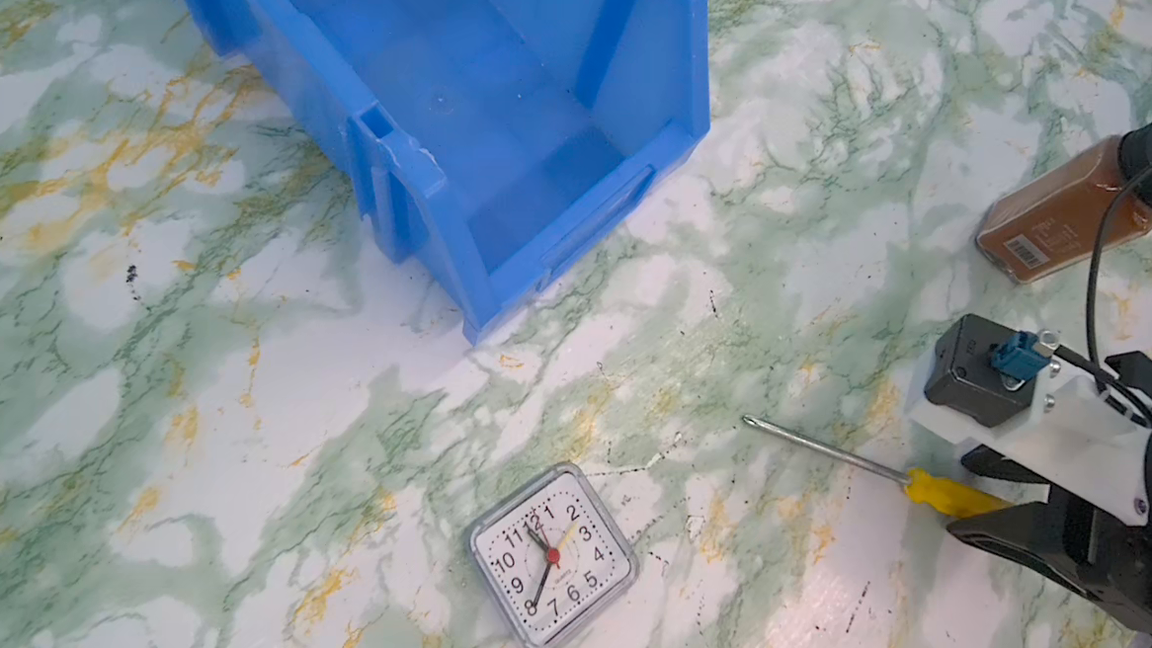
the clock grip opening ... 6.1 cm
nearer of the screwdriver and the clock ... the clock
